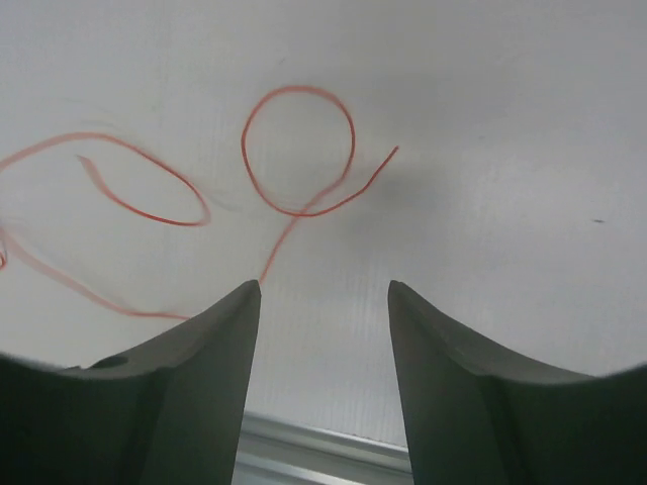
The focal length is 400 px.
more distant: pixel <400, 169> or pixel <215, 470>:
pixel <400, 169>
pixel <329, 286> range from camera:
27 cm
larger camera distance pixel <465, 150> or pixel <314, 343>:
pixel <314, 343>
depth at pixel <569, 265>:
24 cm
distance from pixel <465, 150> to pixel <329, 286>:
12 cm
pixel <215, 470> ↔ pixel <400, 169> distance:
20 cm
